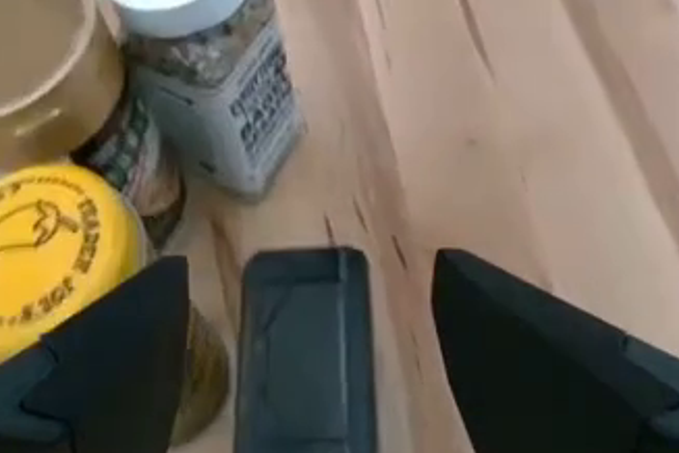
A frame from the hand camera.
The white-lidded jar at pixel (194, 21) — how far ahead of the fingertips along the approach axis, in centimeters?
about 10.1 cm
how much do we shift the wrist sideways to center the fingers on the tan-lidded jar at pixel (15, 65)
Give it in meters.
0.078 m left
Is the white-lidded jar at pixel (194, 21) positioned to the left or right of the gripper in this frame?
left
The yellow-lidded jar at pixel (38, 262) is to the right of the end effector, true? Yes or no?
no
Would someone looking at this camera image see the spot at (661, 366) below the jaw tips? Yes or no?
yes
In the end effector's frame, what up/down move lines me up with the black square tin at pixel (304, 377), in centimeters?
4.2 cm down
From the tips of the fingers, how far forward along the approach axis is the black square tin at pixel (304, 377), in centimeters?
about 3.0 cm
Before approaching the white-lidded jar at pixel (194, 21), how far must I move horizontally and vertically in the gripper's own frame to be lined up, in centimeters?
2.9 cm left / 2.8 cm up
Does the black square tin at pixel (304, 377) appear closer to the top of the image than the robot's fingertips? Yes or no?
no
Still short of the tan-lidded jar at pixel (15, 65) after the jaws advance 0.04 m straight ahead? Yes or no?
yes
